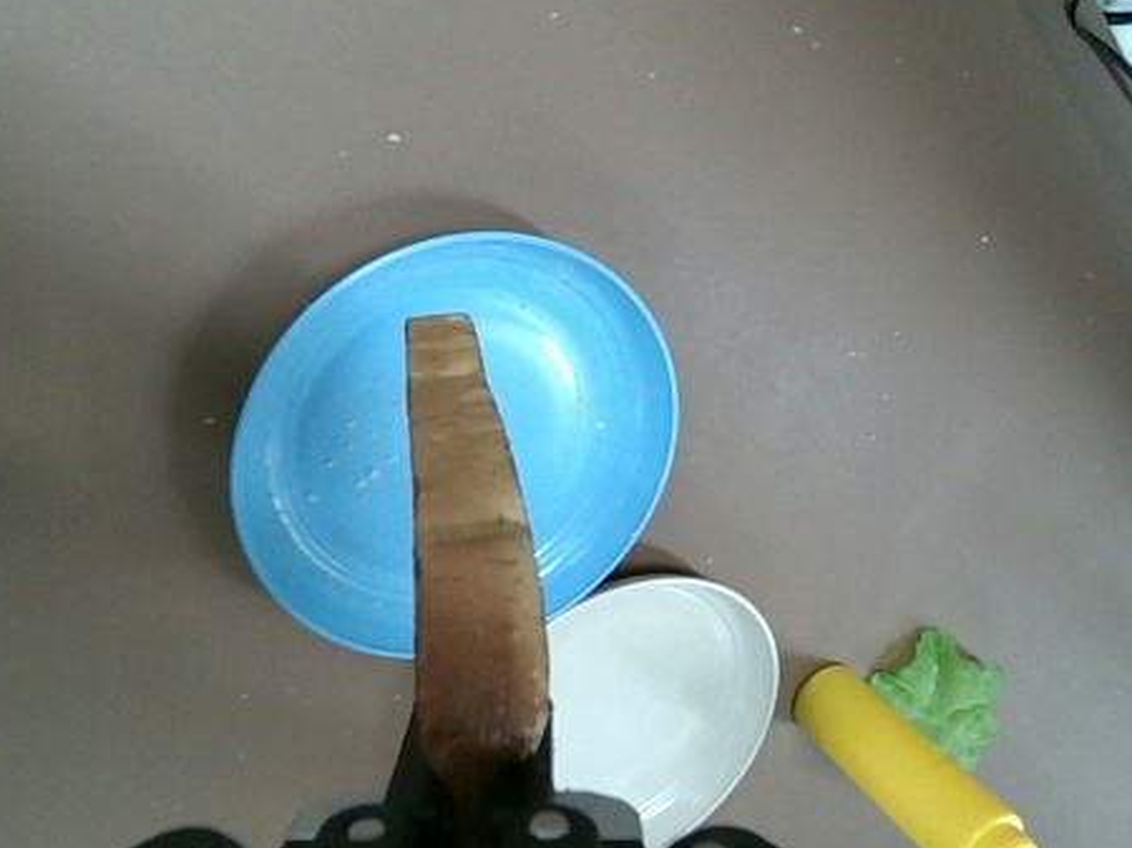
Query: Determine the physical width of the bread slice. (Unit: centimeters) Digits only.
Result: 1.7
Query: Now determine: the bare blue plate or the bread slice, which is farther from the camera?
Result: bare blue plate
